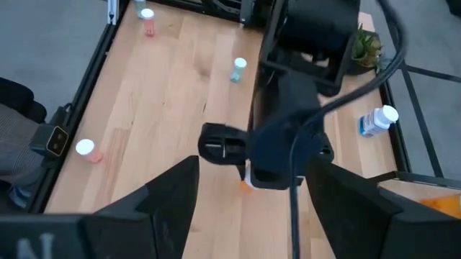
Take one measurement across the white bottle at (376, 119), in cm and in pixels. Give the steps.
True size ≈ 5.0 cm
Edge pixels: (373, 111), (381, 131)
Apparent size = √((381 − 373)² + (131 − 111)²) = 22 px
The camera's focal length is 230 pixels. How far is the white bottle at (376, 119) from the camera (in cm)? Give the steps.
Depth = focal length × true size / apparent size = 230 × 5.0 / 22 = 52.3 cm
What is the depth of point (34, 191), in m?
0.386
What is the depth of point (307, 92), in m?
0.183
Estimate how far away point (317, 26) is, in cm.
20.1
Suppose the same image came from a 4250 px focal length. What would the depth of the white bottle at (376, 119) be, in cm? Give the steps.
Depth = focal length × true size / apparent size = 4250 × 5.0 / 22 = 965.9 cm
